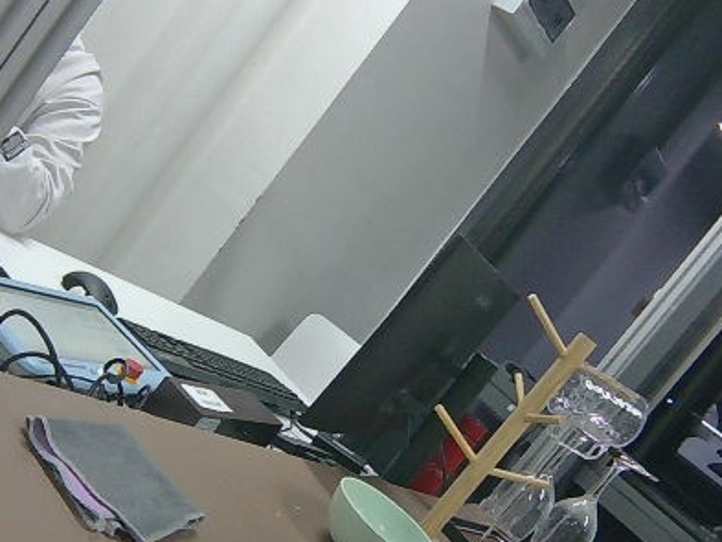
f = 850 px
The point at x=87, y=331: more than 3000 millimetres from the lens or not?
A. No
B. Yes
A
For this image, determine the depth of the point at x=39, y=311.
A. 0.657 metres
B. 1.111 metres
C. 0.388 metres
B
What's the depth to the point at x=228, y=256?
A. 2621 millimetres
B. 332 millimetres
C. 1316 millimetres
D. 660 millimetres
A
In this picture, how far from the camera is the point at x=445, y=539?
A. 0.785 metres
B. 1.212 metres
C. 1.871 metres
B
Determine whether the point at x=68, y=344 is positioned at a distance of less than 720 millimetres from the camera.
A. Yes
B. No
B
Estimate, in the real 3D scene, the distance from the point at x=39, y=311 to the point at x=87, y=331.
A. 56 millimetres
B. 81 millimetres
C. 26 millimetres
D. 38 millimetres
B
